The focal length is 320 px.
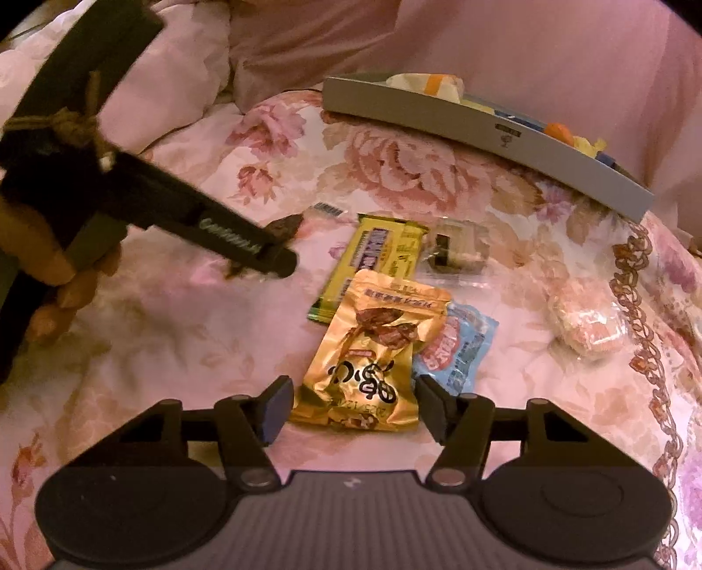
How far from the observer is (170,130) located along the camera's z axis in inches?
11.03

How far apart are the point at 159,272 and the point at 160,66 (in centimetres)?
23.8

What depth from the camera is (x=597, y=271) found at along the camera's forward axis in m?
0.27

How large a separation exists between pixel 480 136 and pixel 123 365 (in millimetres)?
320

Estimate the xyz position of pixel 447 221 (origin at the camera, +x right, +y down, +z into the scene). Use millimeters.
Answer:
(75, -66, 244)

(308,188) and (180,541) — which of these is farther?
(308,188)

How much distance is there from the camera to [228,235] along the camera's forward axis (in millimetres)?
123

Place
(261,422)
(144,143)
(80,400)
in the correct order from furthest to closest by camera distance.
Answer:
(144,143)
(80,400)
(261,422)

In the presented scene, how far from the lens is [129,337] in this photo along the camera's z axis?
15.6 cm

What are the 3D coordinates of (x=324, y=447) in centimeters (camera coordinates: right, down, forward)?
(-1.4, 6.8, 14.4)

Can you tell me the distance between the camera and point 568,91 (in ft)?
1.19

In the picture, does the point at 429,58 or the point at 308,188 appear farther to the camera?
the point at 429,58

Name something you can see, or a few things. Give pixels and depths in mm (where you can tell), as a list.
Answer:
- blue packet [456, 351]: 174 mm
- pink wrapped cake [588, 325]: 192 mm
- gold pouch [369, 351]: 143 mm
- small clear-wrapped snack [459, 252]
- yellow-green bar [373, 259]: 221 mm

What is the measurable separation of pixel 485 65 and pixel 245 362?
1.808 ft

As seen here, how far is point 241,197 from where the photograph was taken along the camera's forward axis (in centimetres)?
26.6

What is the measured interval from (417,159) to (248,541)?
31.0 cm

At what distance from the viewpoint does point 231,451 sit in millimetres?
63

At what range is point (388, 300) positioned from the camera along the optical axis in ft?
0.53
